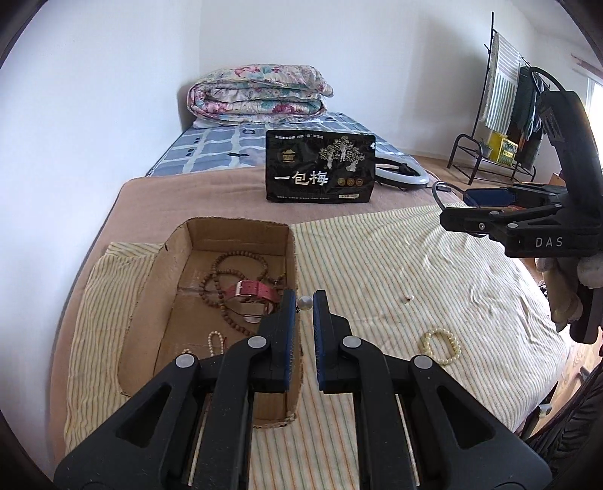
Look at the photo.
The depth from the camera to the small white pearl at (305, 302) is 7 inches.
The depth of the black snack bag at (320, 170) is 18 inches.
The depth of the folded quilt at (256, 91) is 38 inches.
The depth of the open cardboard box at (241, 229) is 13 inches.
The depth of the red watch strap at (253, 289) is 9 inches.
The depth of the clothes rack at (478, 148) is 55 inches.
